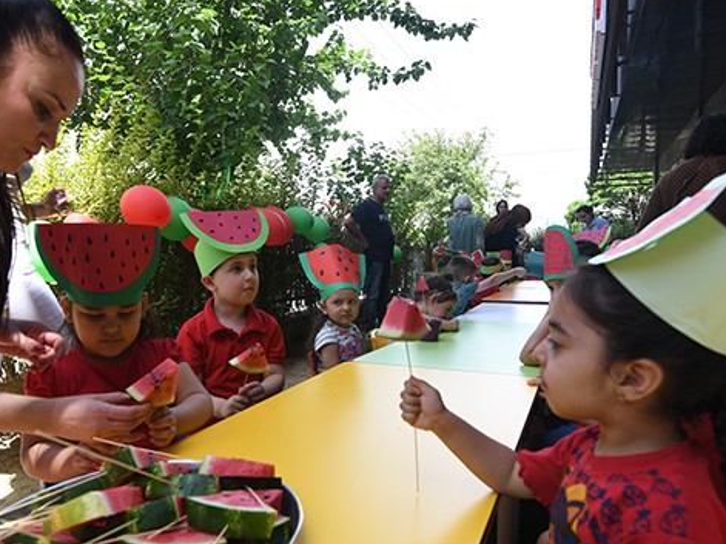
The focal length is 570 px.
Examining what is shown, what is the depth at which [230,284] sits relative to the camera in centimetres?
311

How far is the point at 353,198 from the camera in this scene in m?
8.67

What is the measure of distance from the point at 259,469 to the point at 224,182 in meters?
4.64

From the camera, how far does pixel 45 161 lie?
4447mm

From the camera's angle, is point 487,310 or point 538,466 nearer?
point 538,466

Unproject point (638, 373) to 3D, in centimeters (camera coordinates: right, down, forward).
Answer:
(56, 21, 120)

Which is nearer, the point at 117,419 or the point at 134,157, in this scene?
the point at 117,419

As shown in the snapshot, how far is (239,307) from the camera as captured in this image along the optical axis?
129 inches

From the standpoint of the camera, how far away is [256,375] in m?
3.31

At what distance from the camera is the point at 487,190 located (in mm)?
40694

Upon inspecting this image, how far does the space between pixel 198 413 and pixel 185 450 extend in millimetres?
305

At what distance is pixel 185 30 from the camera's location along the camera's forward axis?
16.2 feet

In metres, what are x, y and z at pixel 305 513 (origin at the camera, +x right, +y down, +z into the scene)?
(-0.14, 0.59, 1.39)

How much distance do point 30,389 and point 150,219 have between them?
96 centimetres

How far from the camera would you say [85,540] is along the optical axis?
1022 millimetres

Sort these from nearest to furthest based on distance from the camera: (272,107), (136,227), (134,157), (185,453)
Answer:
(185,453) < (136,227) < (134,157) < (272,107)

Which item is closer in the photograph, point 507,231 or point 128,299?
point 128,299

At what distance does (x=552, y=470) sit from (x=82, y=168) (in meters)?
4.34

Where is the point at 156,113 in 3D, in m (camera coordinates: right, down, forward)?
(-1.96, -1.50, 5.26)

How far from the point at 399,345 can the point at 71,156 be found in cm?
324

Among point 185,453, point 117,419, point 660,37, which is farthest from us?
point 660,37

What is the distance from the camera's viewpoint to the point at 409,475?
1643 millimetres

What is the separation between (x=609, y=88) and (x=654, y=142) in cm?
890
